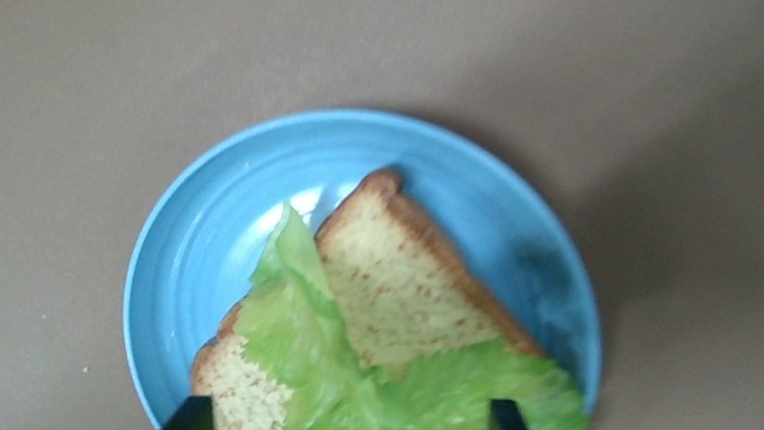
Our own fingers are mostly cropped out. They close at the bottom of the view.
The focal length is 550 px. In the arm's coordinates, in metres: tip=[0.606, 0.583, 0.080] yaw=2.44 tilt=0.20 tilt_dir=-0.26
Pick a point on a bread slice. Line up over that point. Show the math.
Bread slice: pixel (404, 287)
Spot straight below the gripper: (393, 334)
Gap right in the image ≈ 0.005 m
Gap up in the image ≈ 0.020 m
Image right, in the arm's axes = (cos(yaw), sin(yaw)) = (cos(2.44), sin(2.44)) = (-0.764, 0.645)
Image up, in the arm's axes = (-sin(yaw), cos(yaw)) = (-0.645, -0.764)
Move = gap right * image right + gap up * image up = 0.005 * (-0.764, 0.645) + 0.020 * (-0.645, -0.764) = (-0.017, -0.012) m
New position = tip + move = (0.606, 0.583) + (-0.017, -0.012) = (0.589, 0.571) m
Length of the move = sqrt((-0.017)^2 + (-0.012)^2) = 0.021 m
Lined up to begin with (within 0.02 m)? 0.021 >= 0.02, so no
